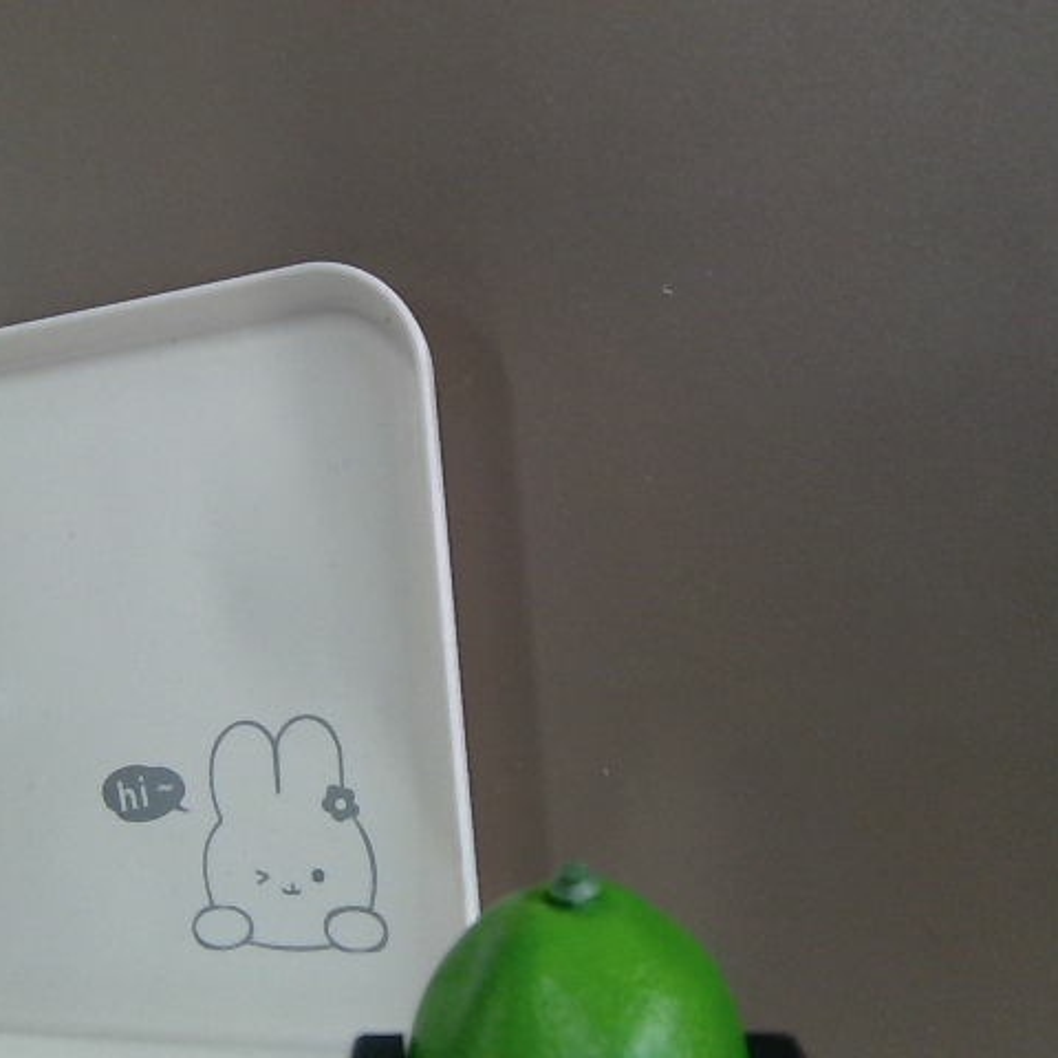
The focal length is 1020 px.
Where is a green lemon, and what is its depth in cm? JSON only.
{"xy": [574, 968], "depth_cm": 13.2}
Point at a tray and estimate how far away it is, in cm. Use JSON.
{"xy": [122, 765], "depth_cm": 29.9}
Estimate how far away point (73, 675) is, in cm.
30.6
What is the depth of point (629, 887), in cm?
25.1
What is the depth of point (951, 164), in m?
0.236
